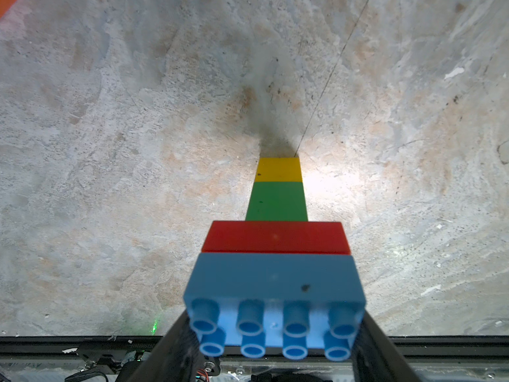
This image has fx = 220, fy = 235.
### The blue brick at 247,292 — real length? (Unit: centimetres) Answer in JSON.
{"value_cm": 6.1}

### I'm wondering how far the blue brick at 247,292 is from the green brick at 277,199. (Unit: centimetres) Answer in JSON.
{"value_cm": 6.2}

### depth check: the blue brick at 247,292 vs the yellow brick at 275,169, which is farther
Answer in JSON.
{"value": "yellow brick"}

